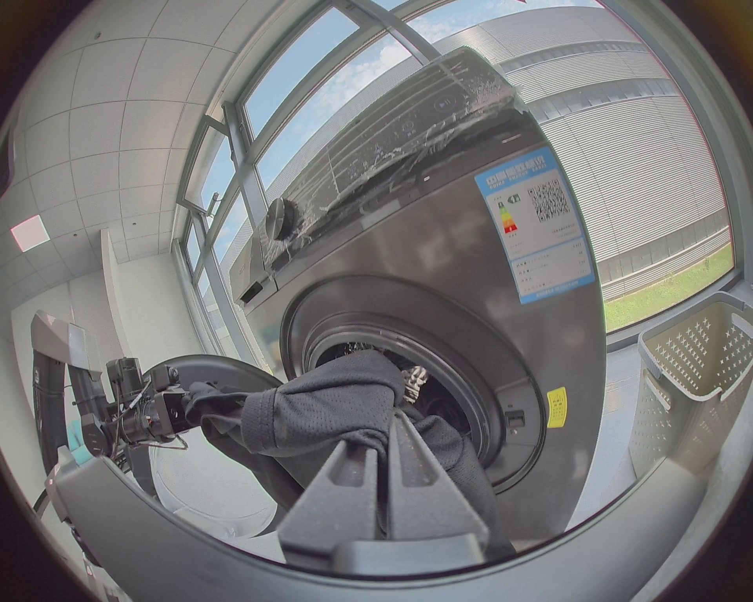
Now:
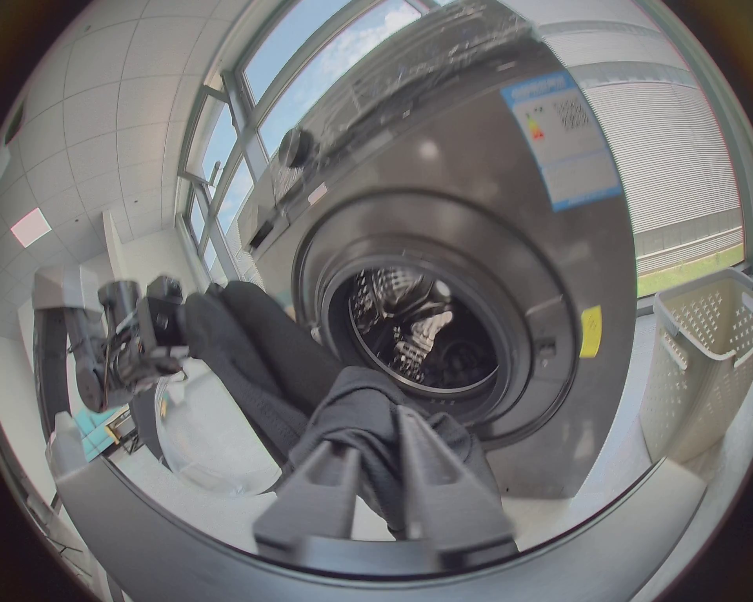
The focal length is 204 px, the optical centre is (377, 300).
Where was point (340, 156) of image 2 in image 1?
[321, 237]
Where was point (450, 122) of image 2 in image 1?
[423, 215]
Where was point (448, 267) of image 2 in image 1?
[421, 347]
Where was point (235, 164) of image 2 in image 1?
[233, 197]
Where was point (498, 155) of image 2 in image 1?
[468, 250]
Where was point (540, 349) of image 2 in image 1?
[509, 420]
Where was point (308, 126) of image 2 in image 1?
[293, 197]
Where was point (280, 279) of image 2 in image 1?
[269, 334]
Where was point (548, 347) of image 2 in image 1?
[517, 419]
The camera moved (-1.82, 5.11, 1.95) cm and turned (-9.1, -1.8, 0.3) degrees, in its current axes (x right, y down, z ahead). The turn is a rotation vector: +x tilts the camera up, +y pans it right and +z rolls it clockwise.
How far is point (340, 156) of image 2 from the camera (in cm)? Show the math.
Match in image 1: (321, 237)
Lens distortion: too large to triangulate
Depth by eye ≈ 19.8 cm
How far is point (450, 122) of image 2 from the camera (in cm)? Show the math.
Match in image 1: (423, 215)
Lens distortion: too large to triangulate
Depth by eye ≈ 13.3 cm
